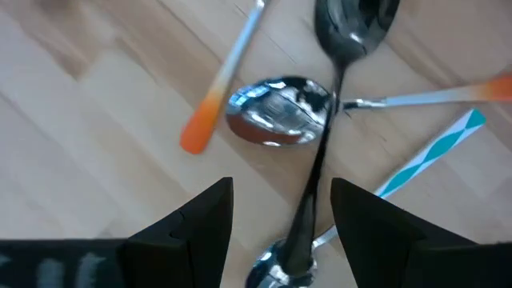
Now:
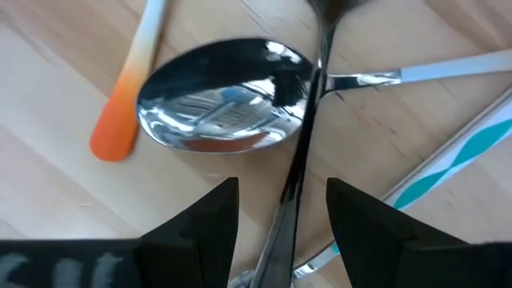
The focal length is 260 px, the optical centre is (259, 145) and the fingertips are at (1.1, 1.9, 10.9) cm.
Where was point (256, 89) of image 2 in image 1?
[298, 105]
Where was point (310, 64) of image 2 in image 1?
[329, 94]
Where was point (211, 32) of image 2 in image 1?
[266, 72]
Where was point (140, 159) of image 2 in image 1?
[211, 153]
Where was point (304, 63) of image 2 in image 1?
[325, 93]
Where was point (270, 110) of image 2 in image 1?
[305, 118]
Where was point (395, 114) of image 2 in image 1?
[384, 127]
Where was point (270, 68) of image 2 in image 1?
[304, 95]
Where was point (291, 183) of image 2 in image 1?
[312, 177]
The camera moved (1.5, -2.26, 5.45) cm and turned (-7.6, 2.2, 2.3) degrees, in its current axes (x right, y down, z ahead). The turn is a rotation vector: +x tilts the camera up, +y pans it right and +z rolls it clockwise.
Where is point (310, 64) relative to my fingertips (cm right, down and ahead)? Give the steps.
Match in image 1: (329, 94)
Lens distortion: small
Without the rotation = (329, 94) rotated by (7.6, -2.2, -2.3) degrees = (318, 55)
Shift in y = 55 - 64 = -9 px, too small to triangulate
Depth ≈ 9.8 cm
Right of the camera = (x - centre x) * depth / focal length = (310 - 259) * 9.8 / 260 = 1.9 cm
Down from the camera = (y - centre y) * depth / focal length = (64 - 145) * 9.8 / 260 = -3.1 cm
Offset = (right, down, depth) - fingertips = (1.9, -3.1, 9.8) - (1.1, 1.9, 10.9) = (0.8, -5.0, -1.1) cm
Between the fingers? no
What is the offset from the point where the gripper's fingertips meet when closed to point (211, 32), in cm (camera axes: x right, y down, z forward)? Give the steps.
Match in image 1: (266, 72)
Lens distortion: small
Without the rotation = (266, 72) rotated by (7.6, -2.2, -2.3) degrees = (252, 33)
Shift in x = 252 - 211 = 41 px
Pixels from centre = 252 - 259 = -7 px
Depth = (focal length * move right - pixels from centre * move ahead) / shift = (260 * 1.5 - (-7) * 5.45) / 41 = (390 - (-38.15)) / 41 = 428.15 / 41 = 10.4 cm
Right of the camera = (x - centre x) * depth / focal length = (211 - 259) * 10.4 / 260 = -1.9 cm
Down from the camera = (y - centre y) * depth / focal length = (32 - 145) * 10.4 / 260 = -4.5 cm
Offset = (right, down, depth) - fingertips = (-1.9, -4.5, 10.4) - (1.1, 1.9, 10.9) = (-3.0, -6.4, -0.5) cm
Between the fingers? no
